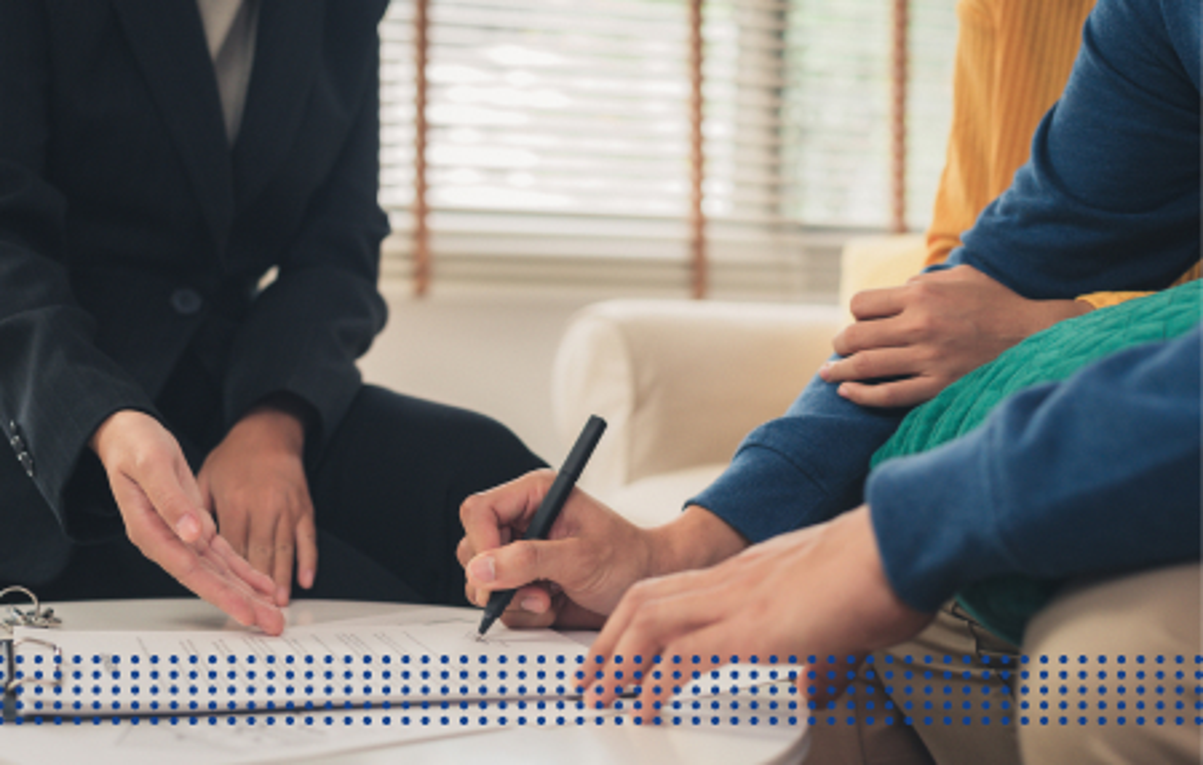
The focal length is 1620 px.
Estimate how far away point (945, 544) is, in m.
0.741
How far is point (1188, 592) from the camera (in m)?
0.726
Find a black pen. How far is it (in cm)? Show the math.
Position in the image: (549, 509)
Edge pixels: (477, 637), (600, 418)
Size in the image = √((600 - 477)² + (637 - 418)²) = 251 px
Physical size ≈ 14.7 cm
Depth = focal length × physical size / size in the image = 1620 × 14.7 / 251 = 94.9 cm
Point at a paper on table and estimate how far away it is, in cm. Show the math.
Position in the image: (295, 670)
Edge pixels: (28, 675), (584, 653)
Size in the image = √((584 - 28)² + (675 - 653)²) = 556 px
Physical size ≈ 28.9 cm
Depth = focal length × physical size / size in the image = 1620 × 28.9 / 556 = 84.2 cm
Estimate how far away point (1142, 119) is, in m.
1.045
